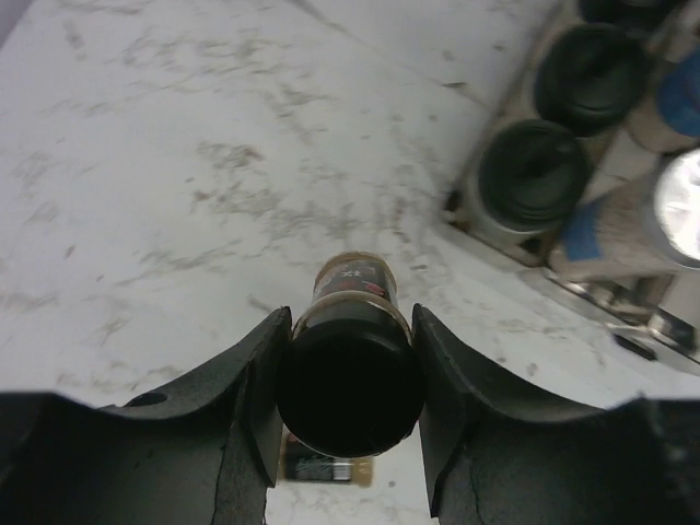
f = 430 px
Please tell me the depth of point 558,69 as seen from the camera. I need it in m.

Around 0.246m.

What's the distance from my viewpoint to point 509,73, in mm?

Approximately 365mm.

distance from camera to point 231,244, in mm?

It's about 371mm away.

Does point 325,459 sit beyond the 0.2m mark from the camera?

yes

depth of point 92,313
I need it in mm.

375mm or so.

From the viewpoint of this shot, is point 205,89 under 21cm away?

no

